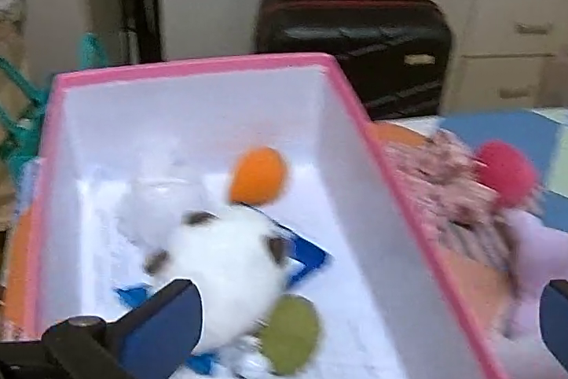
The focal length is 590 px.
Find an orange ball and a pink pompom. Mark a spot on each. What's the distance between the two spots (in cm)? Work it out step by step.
Orange ball: at (260, 178), depth ~ 42.8 cm
Pink pompom: at (504, 167), depth ~ 46.8 cm
Offset in the image plane ~ 19.1 cm
Depth offset = 46.8 - 42.8 = 4.0 cm
Distance = sqrt(offset in the image plane**2 + depth offset**2) = sqrt(19.1**2 + 4.0**2) = 19.5 cm
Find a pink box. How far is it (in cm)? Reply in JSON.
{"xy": [399, 330], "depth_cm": 34.7}
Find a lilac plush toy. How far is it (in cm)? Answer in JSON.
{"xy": [544, 255], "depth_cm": 39.7}
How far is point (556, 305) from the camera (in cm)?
13.3
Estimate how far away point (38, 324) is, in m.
0.23
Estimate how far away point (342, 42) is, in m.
0.99
